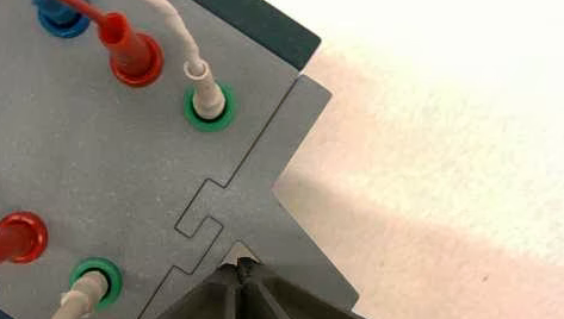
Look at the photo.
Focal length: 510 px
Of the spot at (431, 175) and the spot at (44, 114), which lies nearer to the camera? the spot at (44, 114)
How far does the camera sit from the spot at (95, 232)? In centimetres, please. 12.9 centimetres
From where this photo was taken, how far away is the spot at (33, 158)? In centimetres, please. 12.8 centimetres
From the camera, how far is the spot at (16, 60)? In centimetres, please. 12.7 centimetres
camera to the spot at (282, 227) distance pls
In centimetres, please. 13.4 centimetres
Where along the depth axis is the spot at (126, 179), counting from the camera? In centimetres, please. 13.1 centimetres
